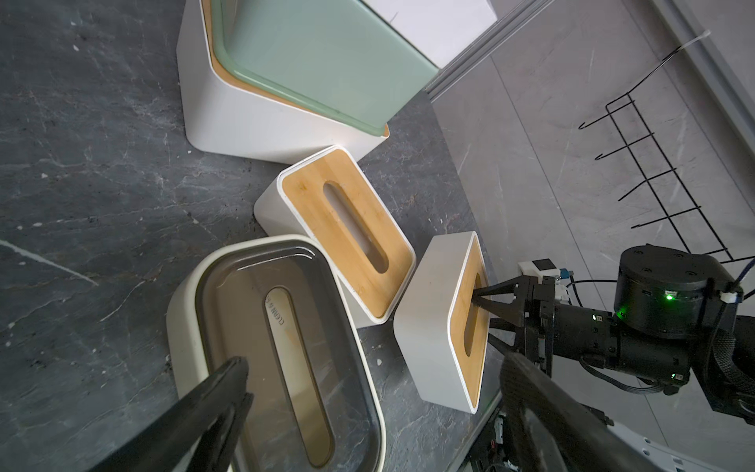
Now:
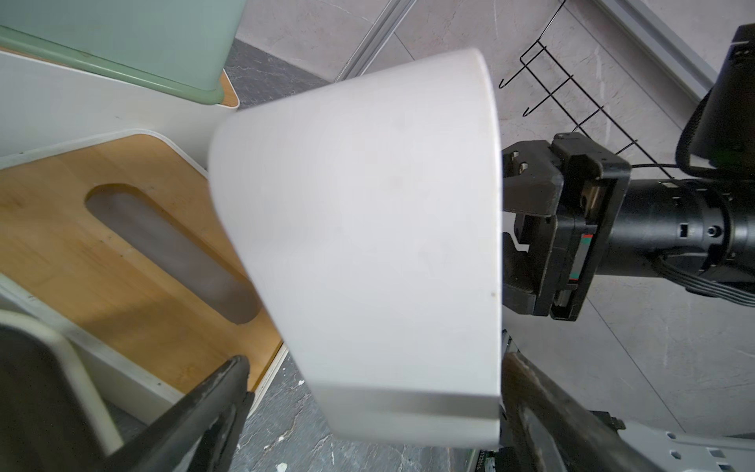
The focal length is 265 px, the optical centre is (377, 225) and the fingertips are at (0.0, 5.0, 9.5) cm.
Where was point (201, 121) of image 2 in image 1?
[370, 144]
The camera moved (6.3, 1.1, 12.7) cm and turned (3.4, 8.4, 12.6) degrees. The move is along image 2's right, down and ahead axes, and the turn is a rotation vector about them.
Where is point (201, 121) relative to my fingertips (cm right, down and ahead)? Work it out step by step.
In image 1: (370, 144)
Lens distortion: small
With the camera's turn undone = (370, 144) rotated by (-3.4, -8.4, -12.6) degrees = (315, 167)
Parallax in x = 315 - 201 = 114 px
Pixels from centre = 315 - 377 = -62 px
Depth = (focal length * move right - pixels from centre * move ahead) / parallax = (265 * 6.3 - (-62) * 12.7) / 114 = (1669.5 - (-787.4)) / 114 = 2456.9 / 114 = 21.6 cm
Right of the camera ≈ -14.4 cm
Down from the camera ≈ -8.0 cm
From the fingertips = (right, down, depth) - fingertips = (-14.4, -8.0, 21.6) - (0.0, 5.0, 9.5) = (-14.4, -13.0, 12.1) cm
Between the fingers? no
